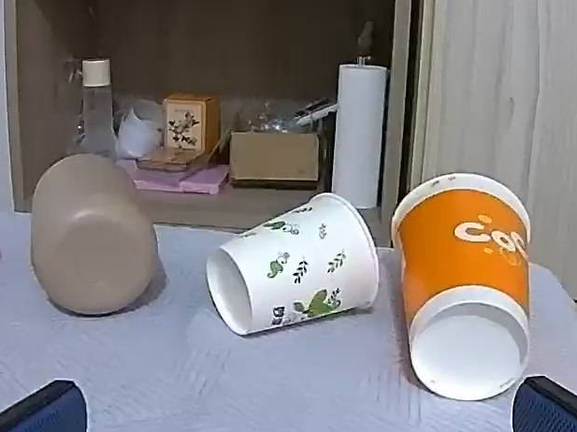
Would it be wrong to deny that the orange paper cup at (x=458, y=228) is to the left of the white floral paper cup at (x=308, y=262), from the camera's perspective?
No

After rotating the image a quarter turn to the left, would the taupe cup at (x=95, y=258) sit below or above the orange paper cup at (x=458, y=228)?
Below

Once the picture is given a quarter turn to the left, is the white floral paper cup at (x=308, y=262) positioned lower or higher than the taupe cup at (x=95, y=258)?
Higher

